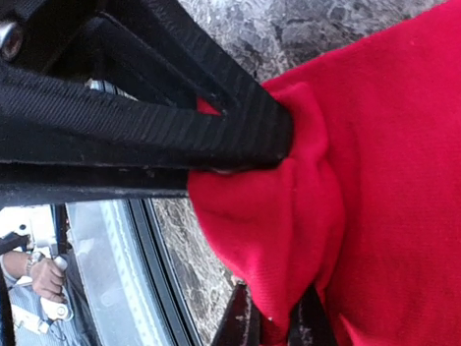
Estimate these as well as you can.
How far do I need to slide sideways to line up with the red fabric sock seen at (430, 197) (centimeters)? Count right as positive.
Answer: +3.0
